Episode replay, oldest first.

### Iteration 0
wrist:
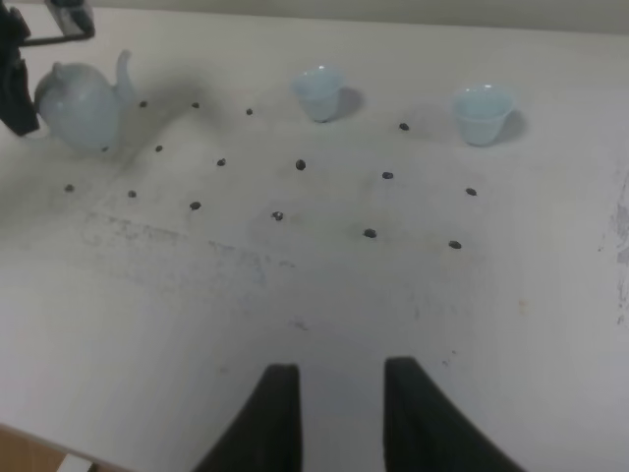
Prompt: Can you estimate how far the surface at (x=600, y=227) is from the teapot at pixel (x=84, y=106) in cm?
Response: 48.4 cm.

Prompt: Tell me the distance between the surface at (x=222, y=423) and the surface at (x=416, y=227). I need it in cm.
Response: 22.9 cm.

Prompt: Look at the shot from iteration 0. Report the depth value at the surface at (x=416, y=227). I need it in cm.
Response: 52.1 cm.


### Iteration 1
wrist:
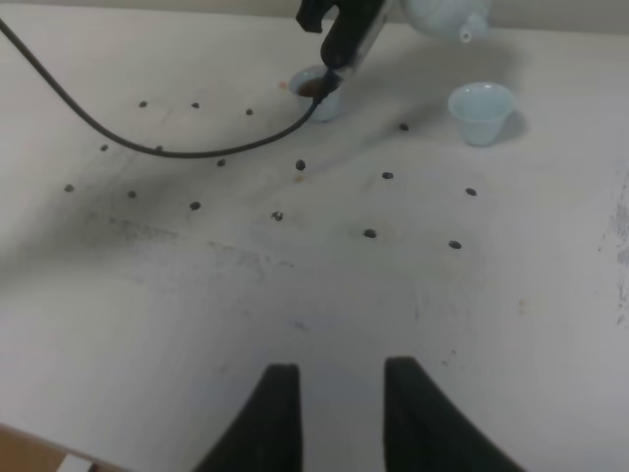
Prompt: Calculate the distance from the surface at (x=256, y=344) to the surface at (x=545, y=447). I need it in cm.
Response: 36.1 cm.

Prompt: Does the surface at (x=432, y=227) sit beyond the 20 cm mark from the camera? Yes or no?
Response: Yes.

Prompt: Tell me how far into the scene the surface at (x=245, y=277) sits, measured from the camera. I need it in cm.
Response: 50.4 cm.

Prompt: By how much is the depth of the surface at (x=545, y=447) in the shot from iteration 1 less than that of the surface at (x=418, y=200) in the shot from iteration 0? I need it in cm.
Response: 43.3 cm.

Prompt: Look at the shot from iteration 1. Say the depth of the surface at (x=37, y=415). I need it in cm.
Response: 43.9 cm.

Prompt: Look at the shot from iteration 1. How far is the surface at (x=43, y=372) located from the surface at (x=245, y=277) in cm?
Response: 16.9 cm.

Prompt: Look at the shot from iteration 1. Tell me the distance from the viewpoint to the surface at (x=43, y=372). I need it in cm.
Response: 46.4 cm.

